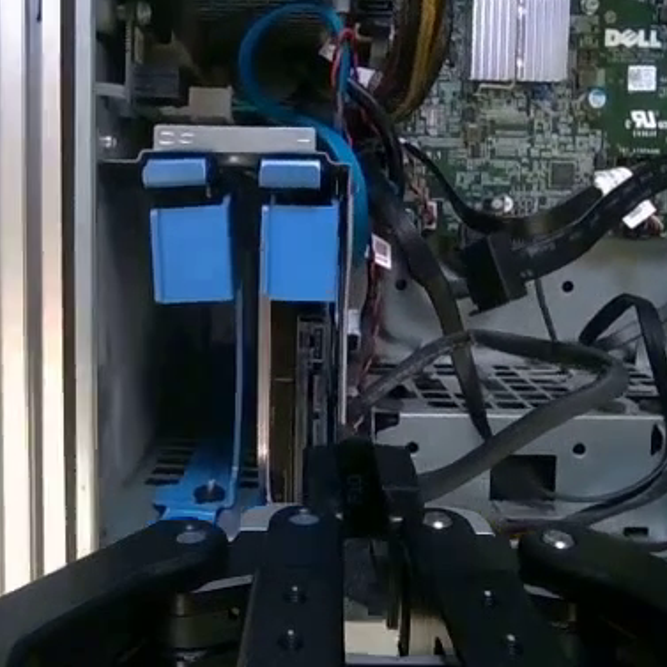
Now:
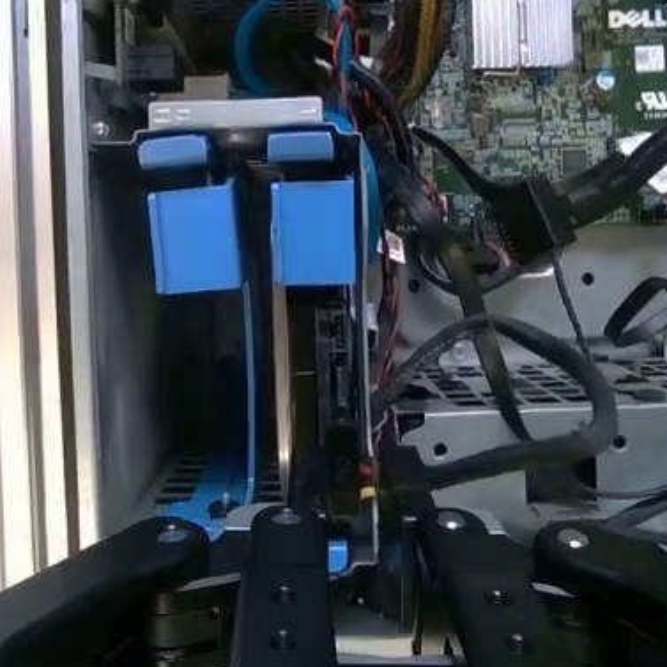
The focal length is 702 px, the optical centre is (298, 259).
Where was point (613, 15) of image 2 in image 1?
[609, 33]
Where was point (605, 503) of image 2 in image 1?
[561, 504]
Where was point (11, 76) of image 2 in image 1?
[23, 62]
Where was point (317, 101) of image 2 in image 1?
[311, 130]
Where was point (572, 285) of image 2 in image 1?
[551, 293]
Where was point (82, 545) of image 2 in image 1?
[79, 530]
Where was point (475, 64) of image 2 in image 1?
[472, 76]
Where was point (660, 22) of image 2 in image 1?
[655, 42]
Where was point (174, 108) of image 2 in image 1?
[178, 132]
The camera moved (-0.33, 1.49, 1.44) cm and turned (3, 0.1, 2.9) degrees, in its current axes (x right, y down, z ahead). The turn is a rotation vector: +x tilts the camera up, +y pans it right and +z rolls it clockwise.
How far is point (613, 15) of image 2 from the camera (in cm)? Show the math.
In image 1: (609, 33)
Lens distortion: small
Corrected for the turn = (609, 33) rotated by (-3, -0.1, -2.9) degrees = (592, 58)
Parallax in y = 58 - 15 = 43 px
Pixels from centre = 58 - 259 = -201 px
Depth = (focal length × move down - pixels from centre × move ahead) / parallax = (702 × 1.49 - (-201) × 1.44) / 43 = (1045.98 - (-289.44)) / 43 = 1335.42 / 43 = 31.1 cm
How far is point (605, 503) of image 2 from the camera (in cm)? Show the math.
In image 1: (561, 504)
Lens distortion: small
Corrected for the turn = (561, 504) rotated by (-3, -0.1, -2.9) degrees = (578, 532)
Parallax in y = 532 - 503 = 29 px
Pixels from centre = 532 - 259 = 273 px
Depth = (focal length × move down - pixels from centre × move ahead) / parallax = (702 × 1.49 - 273 × 1.44) / 29 = (1045.98 - 393.12) / 29 = 652.86 / 29 = 22.5 cm
